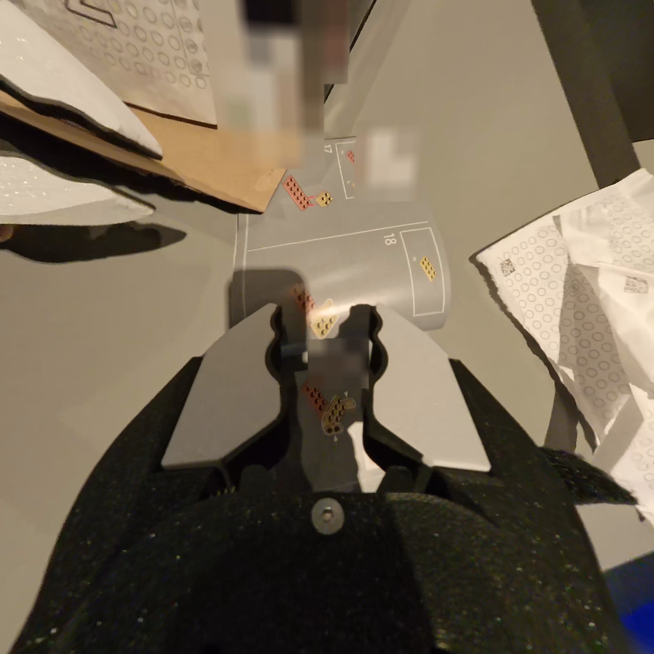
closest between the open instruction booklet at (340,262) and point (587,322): open instruction booklet at (340,262)
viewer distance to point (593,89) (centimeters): 24.1
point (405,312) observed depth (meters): 0.162
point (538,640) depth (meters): 0.038
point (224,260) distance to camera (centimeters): 19.1
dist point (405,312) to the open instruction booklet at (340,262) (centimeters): 4.9
